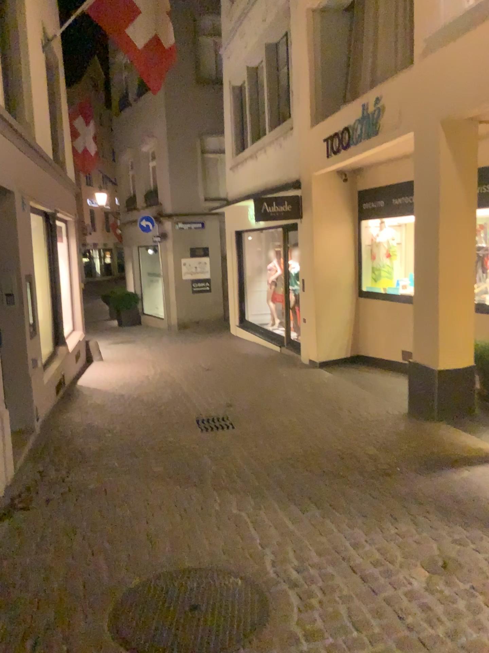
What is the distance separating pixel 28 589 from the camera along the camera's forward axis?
2639mm

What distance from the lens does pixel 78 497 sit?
12.3 feet

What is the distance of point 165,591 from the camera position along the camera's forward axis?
260 centimetres

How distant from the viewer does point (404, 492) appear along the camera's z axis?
11.9 ft

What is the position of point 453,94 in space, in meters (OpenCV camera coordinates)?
(1.74, -1.86, 4.49)

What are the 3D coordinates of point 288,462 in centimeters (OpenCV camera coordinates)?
(36, 114, 435)

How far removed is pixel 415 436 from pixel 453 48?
3227 mm

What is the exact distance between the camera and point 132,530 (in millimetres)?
3232

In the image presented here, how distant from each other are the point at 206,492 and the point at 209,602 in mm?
1300

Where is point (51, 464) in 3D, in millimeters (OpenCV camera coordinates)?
(-1561, 1174, 4398)

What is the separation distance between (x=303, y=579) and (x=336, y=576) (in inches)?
6.5

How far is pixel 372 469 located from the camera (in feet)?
13.4

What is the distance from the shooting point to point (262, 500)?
3.65m

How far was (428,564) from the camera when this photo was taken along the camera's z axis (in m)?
2.73

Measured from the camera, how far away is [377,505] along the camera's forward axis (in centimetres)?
346
